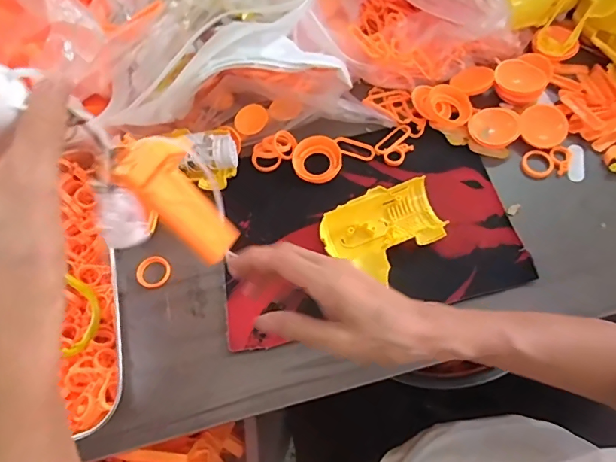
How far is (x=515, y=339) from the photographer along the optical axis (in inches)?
12.59

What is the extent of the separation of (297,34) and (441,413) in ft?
1.746

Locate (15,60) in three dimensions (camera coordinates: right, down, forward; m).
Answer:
(-0.329, -0.192, 0.505)

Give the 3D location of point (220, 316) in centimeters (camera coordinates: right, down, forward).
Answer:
(-9.0, 8.8, 45.4)

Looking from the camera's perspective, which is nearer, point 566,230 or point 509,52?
point 566,230

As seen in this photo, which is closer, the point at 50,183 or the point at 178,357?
the point at 50,183

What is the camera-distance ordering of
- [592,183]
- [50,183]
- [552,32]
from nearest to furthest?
[50,183] < [592,183] < [552,32]

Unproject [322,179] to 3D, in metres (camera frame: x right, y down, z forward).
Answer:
(0.017, -0.061, 0.515)

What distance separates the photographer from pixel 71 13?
33.8 cm

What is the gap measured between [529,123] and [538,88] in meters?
0.051

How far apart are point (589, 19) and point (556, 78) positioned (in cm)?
8.4

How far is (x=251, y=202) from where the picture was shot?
514 mm

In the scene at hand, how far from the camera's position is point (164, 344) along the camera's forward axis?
0.447m

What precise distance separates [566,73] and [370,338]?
48.2 cm

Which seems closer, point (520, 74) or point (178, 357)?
point (178, 357)

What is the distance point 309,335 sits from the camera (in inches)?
11.70

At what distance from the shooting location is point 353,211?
470mm

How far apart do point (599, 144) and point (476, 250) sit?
21.6cm

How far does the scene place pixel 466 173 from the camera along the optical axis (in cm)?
50.9

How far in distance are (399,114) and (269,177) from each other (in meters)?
0.181

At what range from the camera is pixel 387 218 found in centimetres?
48.4

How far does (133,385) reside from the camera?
17.07 inches

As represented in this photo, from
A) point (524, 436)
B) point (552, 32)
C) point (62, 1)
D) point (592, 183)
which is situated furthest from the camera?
point (552, 32)
